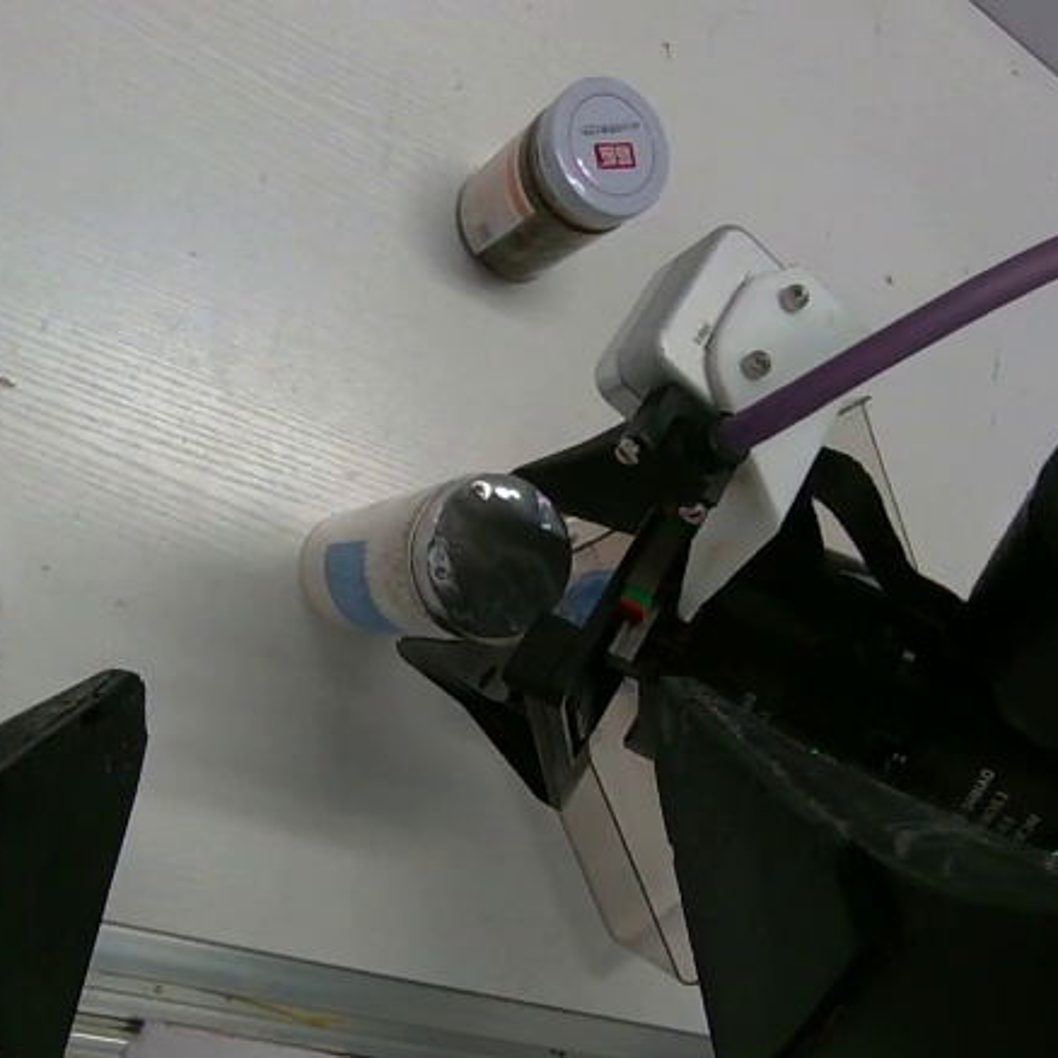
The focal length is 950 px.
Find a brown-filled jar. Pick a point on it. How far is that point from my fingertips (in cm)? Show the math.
Where the fingertips would meet: pixel (394, 695), depth ≈ 14.9 cm
Brown-filled jar: pixel (583, 170), depth ≈ 40.3 cm
Ahead = object depth − fingertip depth = 40.3 − 14.9 = 25.4 cm
Right of the fingertips ≈ 7.1 cm
Down from the fingertips ≈ -19.6 cm
Total distance = √(ahead² + right² + down²) = √(25.4² + 7.1² + (-19.6)²) = 32.9 cm
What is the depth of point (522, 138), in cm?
42.0
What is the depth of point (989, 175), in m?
0.645
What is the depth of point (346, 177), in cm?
46.1
